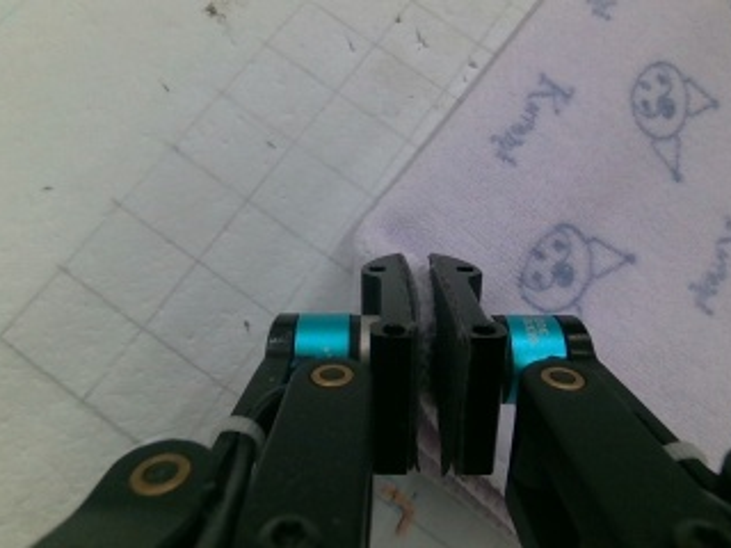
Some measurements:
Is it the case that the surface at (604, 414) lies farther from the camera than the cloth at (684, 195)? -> no
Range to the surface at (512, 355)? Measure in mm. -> Approximately 81 mm.
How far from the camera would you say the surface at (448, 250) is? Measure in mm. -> Roughly 110 mm from the viewpoint.
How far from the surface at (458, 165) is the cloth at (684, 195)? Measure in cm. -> I get 6 cm.
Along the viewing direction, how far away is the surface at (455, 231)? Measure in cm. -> Maybe 11 cm.
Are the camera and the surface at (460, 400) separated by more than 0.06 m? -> yes
